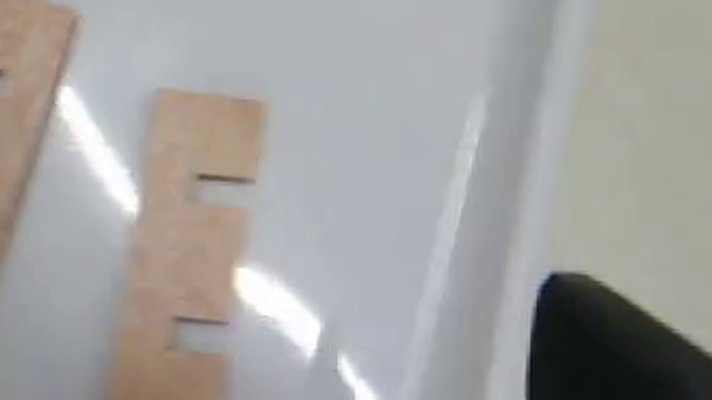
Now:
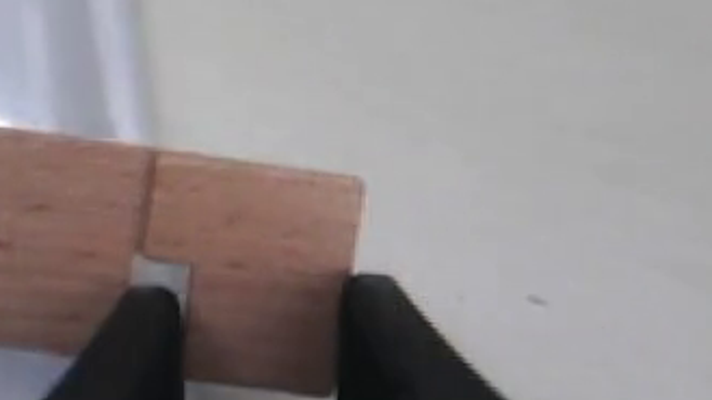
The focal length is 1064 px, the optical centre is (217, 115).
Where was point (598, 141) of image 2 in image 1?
out of view
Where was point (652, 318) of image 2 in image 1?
out of view
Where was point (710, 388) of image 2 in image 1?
out of view
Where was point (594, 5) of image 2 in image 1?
out of view
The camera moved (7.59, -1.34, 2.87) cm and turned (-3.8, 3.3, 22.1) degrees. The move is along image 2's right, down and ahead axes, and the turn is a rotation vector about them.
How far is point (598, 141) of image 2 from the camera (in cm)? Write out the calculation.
In image 1: out of view, so can't triangulate
Estimated depth ≈ 21.4 cm
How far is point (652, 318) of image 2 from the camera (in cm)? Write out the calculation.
In image 1: out of view, so can't triangulate
Estimated depth ≈ 20.8 cm
